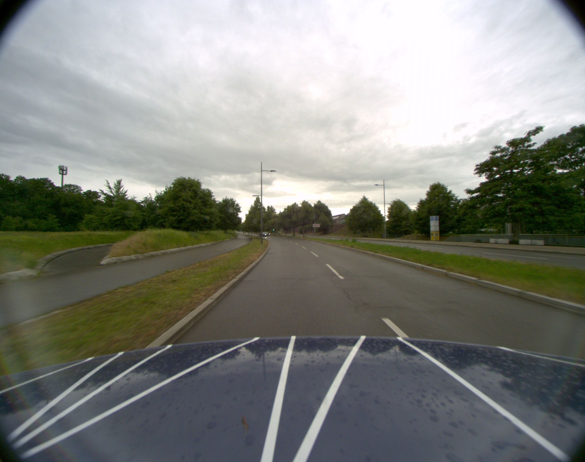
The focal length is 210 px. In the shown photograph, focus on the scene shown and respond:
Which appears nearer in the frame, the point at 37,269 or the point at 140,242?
the point at 37,269

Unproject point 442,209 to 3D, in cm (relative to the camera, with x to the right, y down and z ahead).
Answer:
(2218, -309, 3049)

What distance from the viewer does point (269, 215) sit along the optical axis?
4207 cm

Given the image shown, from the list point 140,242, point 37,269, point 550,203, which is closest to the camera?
point 37,269

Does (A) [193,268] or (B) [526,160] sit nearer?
(A) [193,268]

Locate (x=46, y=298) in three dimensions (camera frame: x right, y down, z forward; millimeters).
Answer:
(-6017, 1647, 5079)

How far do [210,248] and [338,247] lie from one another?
11.7m

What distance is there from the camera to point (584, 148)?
78.7 feet

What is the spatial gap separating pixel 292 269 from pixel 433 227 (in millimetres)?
29943

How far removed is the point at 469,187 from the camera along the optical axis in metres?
23.4

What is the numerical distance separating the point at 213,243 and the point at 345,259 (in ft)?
53.5

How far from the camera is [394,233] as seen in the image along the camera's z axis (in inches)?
1819

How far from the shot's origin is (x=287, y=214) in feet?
171

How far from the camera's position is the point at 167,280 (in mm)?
6767

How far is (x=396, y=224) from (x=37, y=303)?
50.3m

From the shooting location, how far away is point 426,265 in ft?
26.5

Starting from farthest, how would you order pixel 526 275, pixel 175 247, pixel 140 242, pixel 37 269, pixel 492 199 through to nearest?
pixel 492 199, pixel 175 247, pixel 140 242, pixel 37 269, pixel 526 275

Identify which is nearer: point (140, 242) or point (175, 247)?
point (140, 242)

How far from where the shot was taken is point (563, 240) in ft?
74.9

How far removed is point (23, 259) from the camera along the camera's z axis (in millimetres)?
7503

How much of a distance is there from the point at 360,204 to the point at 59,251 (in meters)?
45.5

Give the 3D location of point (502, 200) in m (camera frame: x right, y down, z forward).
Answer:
(20.84, -2.99, 20.39)

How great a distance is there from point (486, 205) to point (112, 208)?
50.5 metres
